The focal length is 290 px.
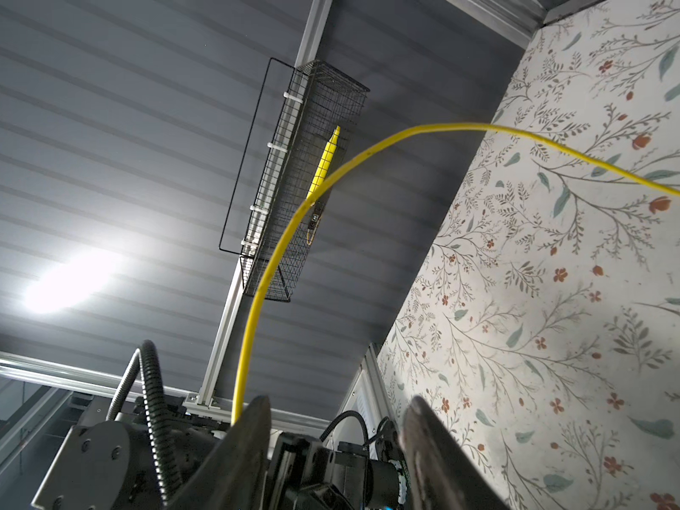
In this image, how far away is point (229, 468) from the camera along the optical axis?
65mm

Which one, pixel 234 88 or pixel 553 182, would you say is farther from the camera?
pixel 234 88

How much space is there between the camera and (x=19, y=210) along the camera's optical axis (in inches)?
21.79

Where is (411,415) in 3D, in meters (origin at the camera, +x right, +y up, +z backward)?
(0.022, -0.045, -0.088)

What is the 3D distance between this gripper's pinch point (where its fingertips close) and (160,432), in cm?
12.4

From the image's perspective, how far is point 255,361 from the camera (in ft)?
2.449

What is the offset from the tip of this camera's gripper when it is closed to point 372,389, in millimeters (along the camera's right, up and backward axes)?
(79, -248, -586)

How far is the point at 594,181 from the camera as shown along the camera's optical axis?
0.331 m

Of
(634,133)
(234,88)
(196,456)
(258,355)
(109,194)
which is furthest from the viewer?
(258,355)

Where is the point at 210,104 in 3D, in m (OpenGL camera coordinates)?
(-0.243, 0.265, -0.530)

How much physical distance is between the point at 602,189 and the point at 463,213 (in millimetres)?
235

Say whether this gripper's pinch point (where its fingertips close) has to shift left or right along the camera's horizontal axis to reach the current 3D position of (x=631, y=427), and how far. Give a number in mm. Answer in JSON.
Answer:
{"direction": "right", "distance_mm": 249}

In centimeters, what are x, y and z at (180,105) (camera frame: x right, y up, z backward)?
(-29.6, 26.1, -52.4)

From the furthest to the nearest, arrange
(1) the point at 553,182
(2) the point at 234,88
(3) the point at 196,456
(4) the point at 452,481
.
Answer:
(2) the point at 234,88, (1) the point at 553,182, (3) the point at 196,456, (4) the point at 452,481

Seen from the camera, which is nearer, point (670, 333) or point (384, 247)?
point (670, 333)

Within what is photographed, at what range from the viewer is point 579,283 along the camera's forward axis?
318 millimetres

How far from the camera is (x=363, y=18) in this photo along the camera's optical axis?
511mm

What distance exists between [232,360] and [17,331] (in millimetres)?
469

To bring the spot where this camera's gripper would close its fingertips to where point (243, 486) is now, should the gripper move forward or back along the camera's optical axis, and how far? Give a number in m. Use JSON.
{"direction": "back", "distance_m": 0.023}

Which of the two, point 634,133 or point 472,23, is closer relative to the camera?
point 634,133

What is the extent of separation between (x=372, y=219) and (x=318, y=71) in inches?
11.62

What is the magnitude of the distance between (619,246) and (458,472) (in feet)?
1.141

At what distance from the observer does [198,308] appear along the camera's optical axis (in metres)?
0.675

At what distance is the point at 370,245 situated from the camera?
67.1 centimetres

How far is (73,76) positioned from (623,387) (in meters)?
0.855

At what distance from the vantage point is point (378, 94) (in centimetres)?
55.9

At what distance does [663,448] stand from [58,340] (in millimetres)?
1001
